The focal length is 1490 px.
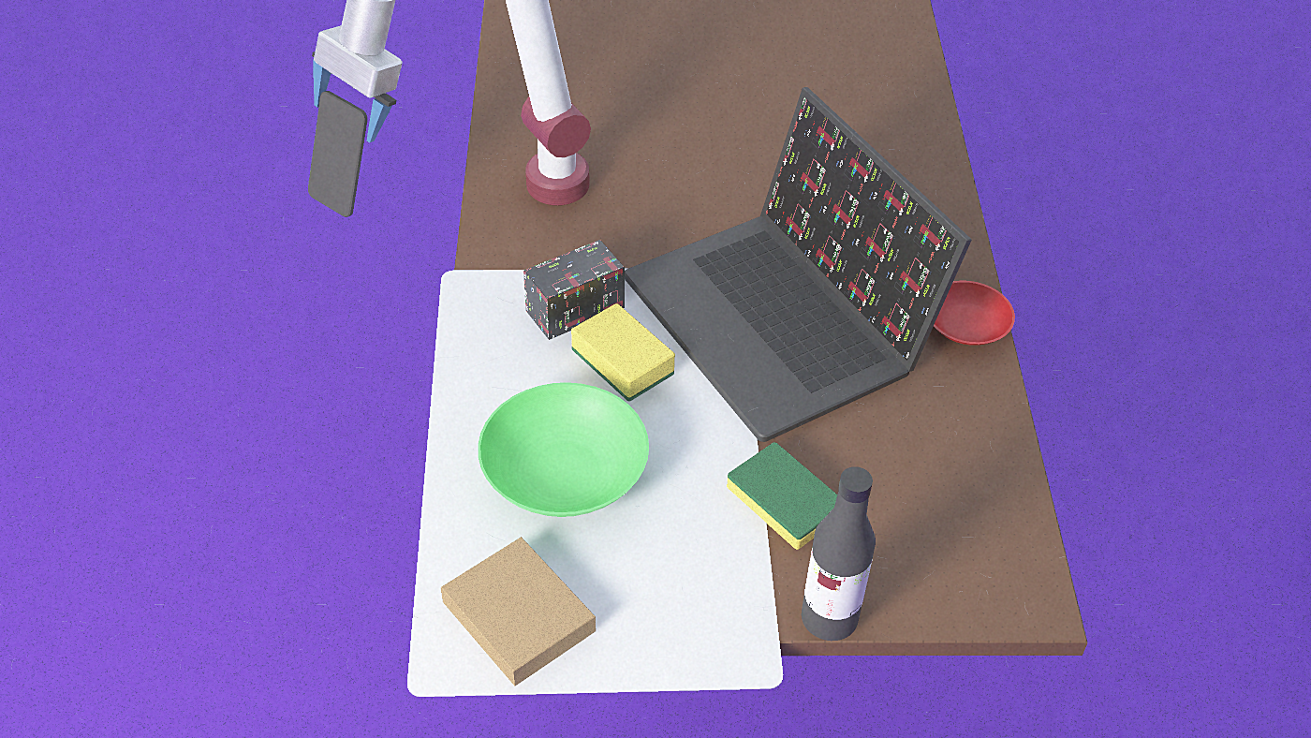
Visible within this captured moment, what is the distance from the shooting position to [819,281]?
188.2 cm

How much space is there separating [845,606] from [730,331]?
0.44 metres

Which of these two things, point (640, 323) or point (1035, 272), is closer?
point (640, 323)

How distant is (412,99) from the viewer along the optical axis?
347.2 centimetres

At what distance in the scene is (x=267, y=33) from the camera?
363.7 centimetres

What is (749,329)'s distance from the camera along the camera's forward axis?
1823 mm

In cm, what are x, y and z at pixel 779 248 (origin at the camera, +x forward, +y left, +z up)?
(192.0, -16.0, 15.5)

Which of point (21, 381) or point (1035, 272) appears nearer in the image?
point (21, 381)

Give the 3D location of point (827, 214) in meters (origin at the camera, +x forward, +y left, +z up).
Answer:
(1.850, -0.214, 0.191)

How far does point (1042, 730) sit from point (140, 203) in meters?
2.13

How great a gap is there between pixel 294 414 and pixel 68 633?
570 millimetres

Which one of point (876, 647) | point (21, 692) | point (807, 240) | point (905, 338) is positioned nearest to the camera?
point (876, 647)

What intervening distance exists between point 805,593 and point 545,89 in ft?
2.39

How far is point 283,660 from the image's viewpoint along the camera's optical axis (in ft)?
8.05

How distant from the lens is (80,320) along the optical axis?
2.97 metres

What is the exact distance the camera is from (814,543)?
1.46 m

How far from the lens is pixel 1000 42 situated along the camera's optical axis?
12.066 ft

